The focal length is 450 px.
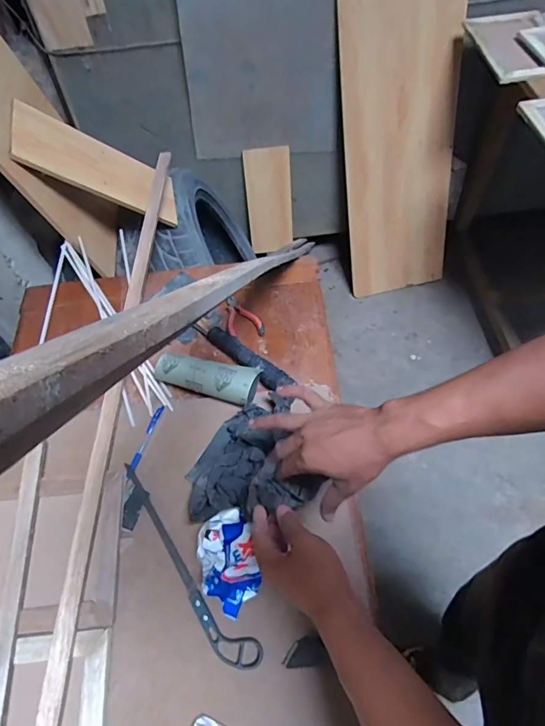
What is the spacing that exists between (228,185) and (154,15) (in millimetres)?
517

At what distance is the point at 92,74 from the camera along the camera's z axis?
4.214 ft

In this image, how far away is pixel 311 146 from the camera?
4.846 feet

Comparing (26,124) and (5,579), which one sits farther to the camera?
(26,124)

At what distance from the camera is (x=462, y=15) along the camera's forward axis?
1.221 metres

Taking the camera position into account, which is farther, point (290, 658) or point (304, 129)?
point (304, 129)

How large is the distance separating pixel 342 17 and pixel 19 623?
1.532 metres

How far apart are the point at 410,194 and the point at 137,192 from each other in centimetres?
96.5

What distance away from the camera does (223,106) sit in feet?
4.490

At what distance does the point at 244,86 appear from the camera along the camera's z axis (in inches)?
52.06

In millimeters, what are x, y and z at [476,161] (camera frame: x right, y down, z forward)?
(729, -718, 1605)

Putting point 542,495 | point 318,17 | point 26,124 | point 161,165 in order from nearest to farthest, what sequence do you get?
1. point 26,124
2. point 161,165
3. point 318,17
4. point 542,495

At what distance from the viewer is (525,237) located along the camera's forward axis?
1.856 m

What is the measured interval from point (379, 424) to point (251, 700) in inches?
14.70

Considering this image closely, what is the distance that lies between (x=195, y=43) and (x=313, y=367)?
103.6 centimetres

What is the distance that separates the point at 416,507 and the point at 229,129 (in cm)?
132.0

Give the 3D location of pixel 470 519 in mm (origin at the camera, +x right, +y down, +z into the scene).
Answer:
(593, 471, 1354)

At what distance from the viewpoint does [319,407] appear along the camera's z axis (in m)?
0.529

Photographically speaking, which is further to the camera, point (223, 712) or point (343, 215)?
point (343, 215)

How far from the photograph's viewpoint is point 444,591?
4.104ft

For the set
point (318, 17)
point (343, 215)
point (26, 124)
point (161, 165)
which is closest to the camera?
point (26, 124)

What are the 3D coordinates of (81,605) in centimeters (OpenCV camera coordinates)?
(-25.2, 31.9, 58.3)

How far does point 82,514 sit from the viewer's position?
64.1 cm
